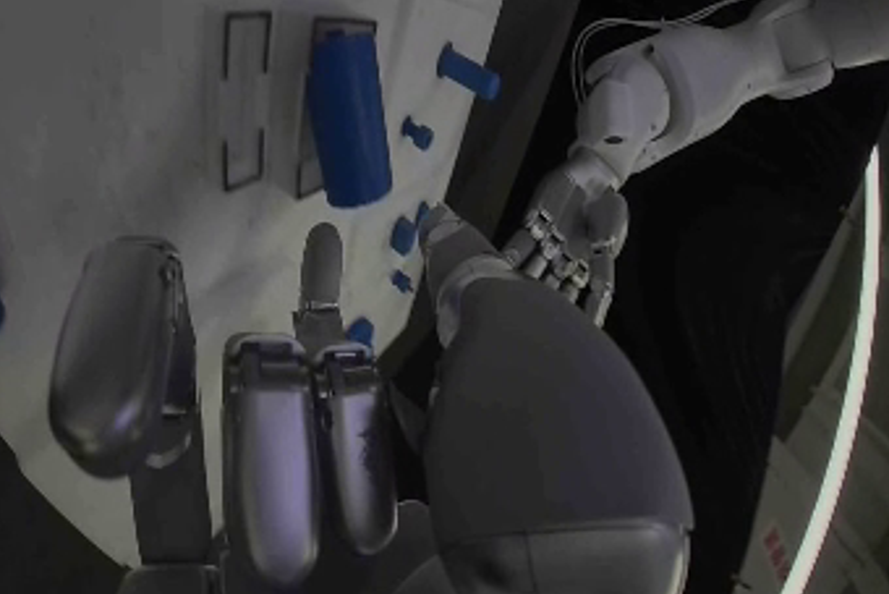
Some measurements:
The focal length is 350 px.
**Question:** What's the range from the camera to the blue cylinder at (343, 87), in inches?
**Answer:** about 5.0 inches

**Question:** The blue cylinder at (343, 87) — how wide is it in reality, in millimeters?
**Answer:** about 29 millimeters

